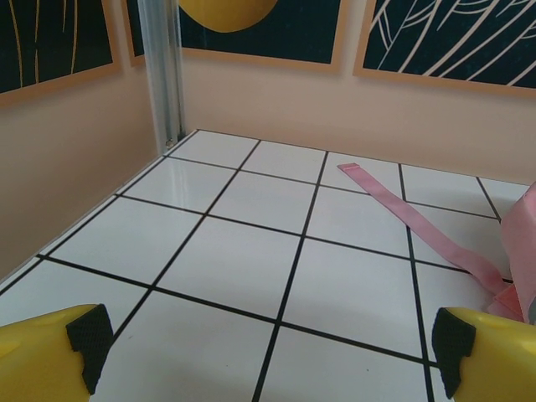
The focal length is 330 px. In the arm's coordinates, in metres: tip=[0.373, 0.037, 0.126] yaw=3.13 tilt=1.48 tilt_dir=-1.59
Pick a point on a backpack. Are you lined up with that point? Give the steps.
Backpack: at (526, 268)
Spot straight below the gripper: below the image
Gap right in the image ≈ 0.172 m
Gap up in the image ≈ 0.099 m
Image right, in the arm's axes = (cos(yaw), sin(yaw)) = (cos(3.13), sin(3.13)) = (-1.000, 0.012)
Image up, in the arm's axes = (-sin(yaw), cos(yaw)) = (-0.012, -1.000)
Move = gap right × image right + gap up × image up = 0.172 × (-1.000, 0.012) + 0.099 × (-0.012, -1.000) = (-0.173, -0.097) m
Target = tip + move = (0.373, 0.037) + (-0.173, -0.097) = (0.200, -0.060) m
Distance to move = √((-0.173)² + (-0.097)²) = 0.198 m
Lined up (within 0.02 m)? 0.198 ≥ 0.02, so no
